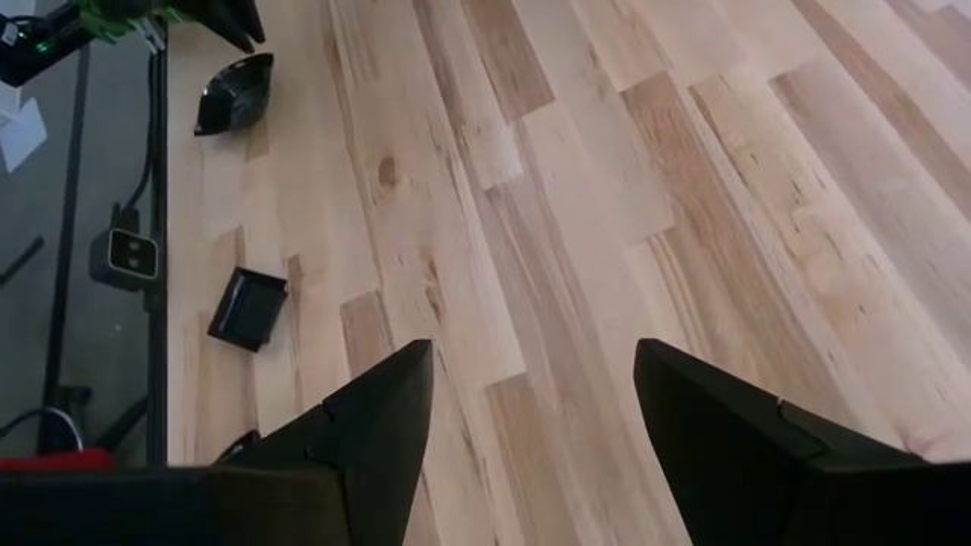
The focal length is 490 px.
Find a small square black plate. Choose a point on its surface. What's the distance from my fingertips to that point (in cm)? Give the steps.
Where the fingertips would meet: at (543, 356), depth: about 10.9 cm
Small square black plate: at (254, 296), depth: about 41.0 cm
Ahead = object depth - fingertip depth = 41.0 - 10.9 = 30.1 cm
Right of the fingertips: about -21.2 cm
Down from the fingertips: about 0.1 cm
Straight-line distance = sqrt(ahead^2 + right^2 + down^2) = sqrt(30.1^2 + (-21.2)^2 + 0.1^2) = 36.8 cm
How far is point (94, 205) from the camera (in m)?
2.066
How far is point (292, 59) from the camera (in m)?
0.519
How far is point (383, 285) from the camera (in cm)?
38.8
